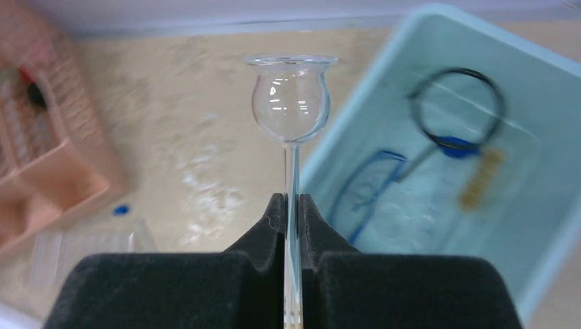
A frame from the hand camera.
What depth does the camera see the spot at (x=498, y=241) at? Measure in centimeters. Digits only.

30.9

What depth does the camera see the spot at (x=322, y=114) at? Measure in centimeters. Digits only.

13.4

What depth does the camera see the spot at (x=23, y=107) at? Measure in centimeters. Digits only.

45.4

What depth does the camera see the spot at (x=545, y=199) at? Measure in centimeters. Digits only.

27.7

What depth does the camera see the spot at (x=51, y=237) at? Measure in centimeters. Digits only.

46.0

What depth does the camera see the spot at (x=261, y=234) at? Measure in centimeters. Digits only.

9.3

